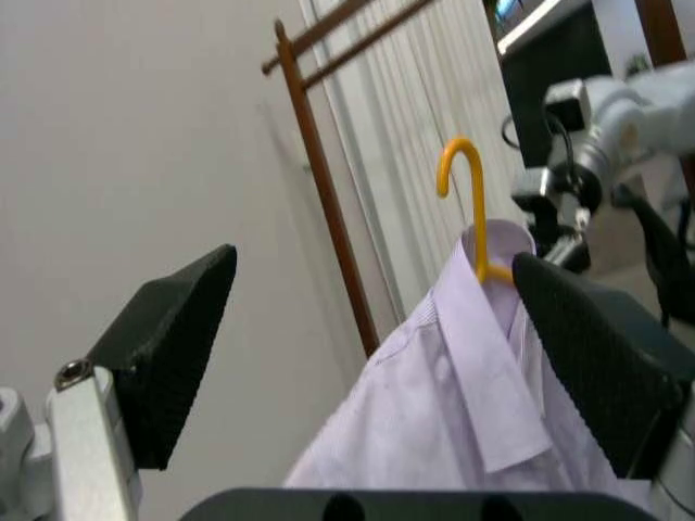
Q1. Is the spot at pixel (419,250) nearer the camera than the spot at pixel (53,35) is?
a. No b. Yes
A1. a.

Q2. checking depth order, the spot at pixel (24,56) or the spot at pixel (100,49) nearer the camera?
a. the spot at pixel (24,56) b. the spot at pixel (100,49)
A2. a.

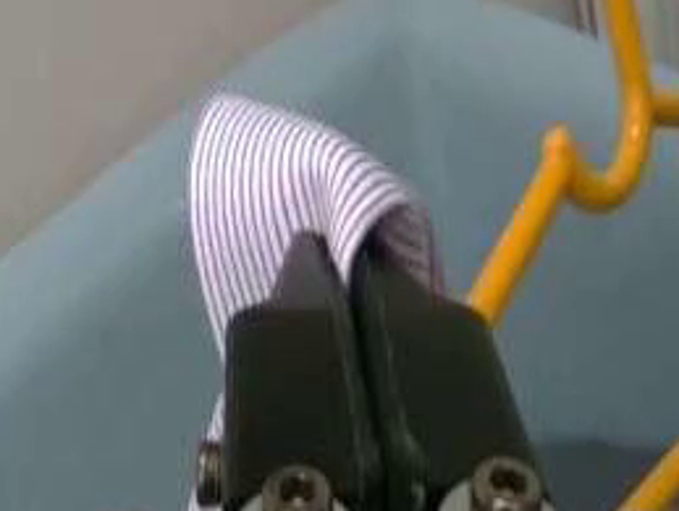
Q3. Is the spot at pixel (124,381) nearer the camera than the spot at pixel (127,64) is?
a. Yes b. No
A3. a.

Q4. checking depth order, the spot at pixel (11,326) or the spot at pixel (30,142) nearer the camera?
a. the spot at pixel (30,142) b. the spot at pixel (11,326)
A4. b.

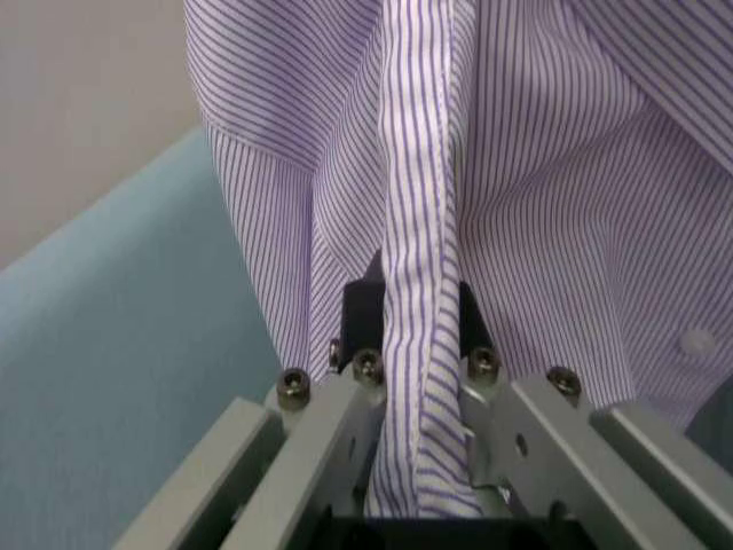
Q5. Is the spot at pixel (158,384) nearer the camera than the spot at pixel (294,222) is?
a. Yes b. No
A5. b.

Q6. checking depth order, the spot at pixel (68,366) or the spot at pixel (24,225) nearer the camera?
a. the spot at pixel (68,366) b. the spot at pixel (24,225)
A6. a.

